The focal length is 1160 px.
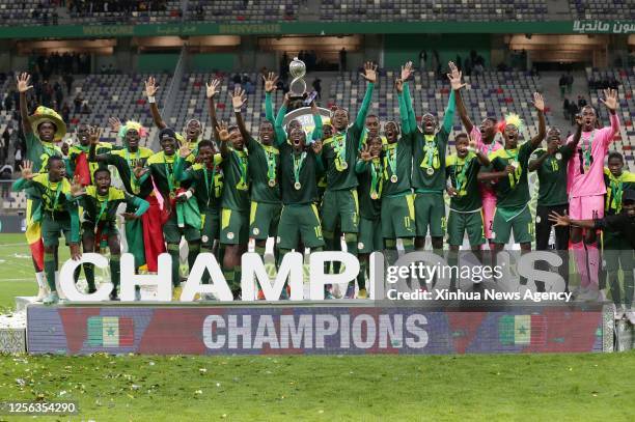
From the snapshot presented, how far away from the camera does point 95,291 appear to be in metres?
12.4

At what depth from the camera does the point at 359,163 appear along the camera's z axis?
42.3 feet

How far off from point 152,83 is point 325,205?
2862mm

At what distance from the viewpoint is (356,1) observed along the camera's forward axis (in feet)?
143

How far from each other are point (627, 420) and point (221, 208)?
5.45 m

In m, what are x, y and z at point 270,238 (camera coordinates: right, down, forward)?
(-0.59, 0.35, 14.48)

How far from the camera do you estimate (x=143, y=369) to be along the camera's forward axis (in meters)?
11.3

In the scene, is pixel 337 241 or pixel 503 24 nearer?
pixel 337 241

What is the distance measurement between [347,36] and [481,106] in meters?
8.04

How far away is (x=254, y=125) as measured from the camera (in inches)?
1522

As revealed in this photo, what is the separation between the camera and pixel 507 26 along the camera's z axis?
4159cm

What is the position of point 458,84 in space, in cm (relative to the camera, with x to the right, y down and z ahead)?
(158, -142, 1305)

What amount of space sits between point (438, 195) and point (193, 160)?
280 cm

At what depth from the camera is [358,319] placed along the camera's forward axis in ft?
39.5

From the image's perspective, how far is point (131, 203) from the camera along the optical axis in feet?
42.6

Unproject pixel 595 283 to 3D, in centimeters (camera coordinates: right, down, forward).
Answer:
(288, 75, 1205)

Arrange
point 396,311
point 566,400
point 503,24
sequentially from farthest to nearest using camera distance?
point 503,24 > point 396,311 > point 566,400

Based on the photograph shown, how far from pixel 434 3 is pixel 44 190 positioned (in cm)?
3207

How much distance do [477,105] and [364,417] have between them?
30.9m

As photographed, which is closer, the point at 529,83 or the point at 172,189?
the point at 172,189

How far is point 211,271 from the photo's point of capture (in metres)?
12.2

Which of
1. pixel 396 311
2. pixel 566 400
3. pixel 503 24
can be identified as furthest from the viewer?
pixel 503 24

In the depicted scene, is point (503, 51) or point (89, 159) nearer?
point (89, 159)
